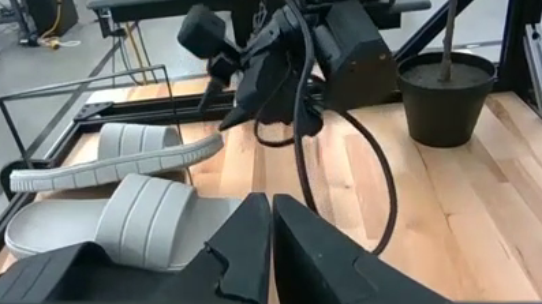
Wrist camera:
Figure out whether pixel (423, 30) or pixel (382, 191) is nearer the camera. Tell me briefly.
Pixel (382, 191).
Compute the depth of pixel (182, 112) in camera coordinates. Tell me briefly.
Depth: 766 millimeters.
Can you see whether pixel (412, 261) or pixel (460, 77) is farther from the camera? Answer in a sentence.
Pixel (460, 77) sits farther back.
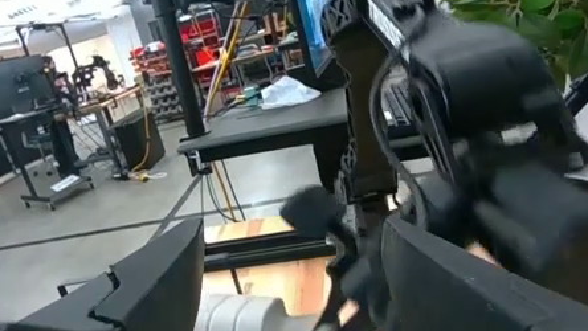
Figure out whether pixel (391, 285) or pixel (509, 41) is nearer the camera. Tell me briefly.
Pixel (391, 285).
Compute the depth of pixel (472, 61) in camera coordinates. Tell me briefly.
Depth: 262 millimeters.
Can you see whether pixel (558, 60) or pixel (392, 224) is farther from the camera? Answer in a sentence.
Pixel (558, 60) sits farther back.
